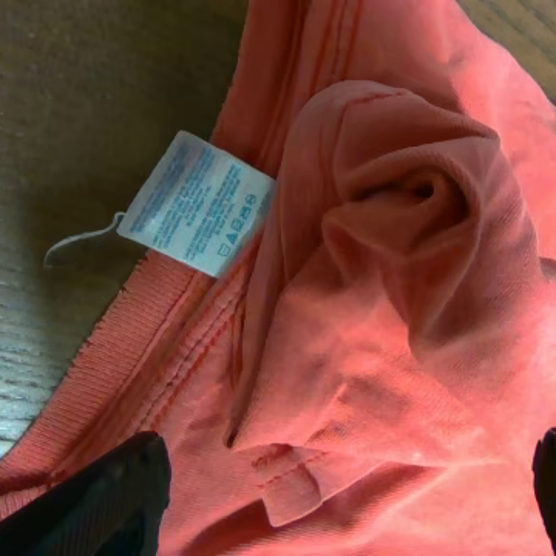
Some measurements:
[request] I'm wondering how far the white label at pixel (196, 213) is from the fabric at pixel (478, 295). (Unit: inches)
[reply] Around 3.0 in.
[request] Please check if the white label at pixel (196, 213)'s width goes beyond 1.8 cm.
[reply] Yes.
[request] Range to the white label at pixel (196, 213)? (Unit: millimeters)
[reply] Around 135 mm.
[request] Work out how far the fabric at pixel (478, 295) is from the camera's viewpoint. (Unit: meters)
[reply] Around 0.129 m.
